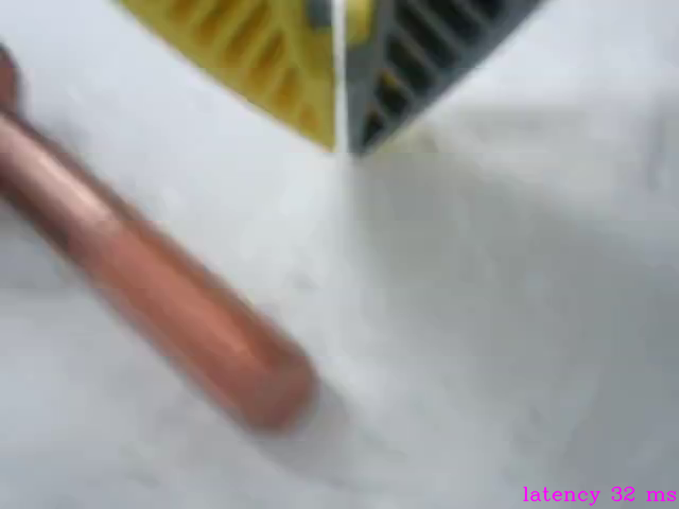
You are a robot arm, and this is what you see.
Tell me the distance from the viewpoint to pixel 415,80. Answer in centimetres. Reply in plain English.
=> In camera coordinates, pixel 415,80 has a depth of 7.8 cm.
